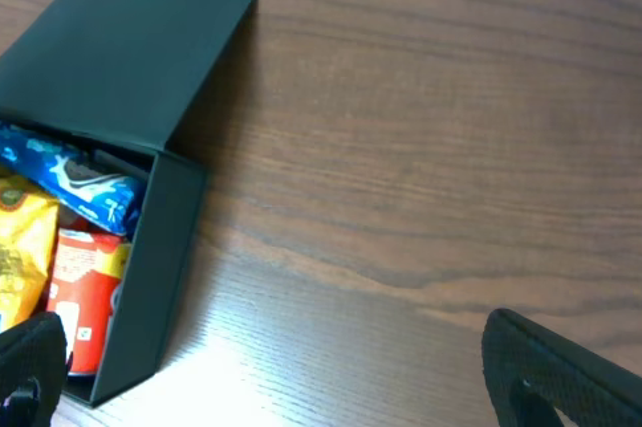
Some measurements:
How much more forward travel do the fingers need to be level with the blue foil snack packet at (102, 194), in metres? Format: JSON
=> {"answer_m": 0.198}
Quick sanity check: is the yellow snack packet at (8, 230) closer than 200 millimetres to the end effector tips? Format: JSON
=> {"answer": false}
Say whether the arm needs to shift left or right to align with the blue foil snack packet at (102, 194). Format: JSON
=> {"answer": "left"}
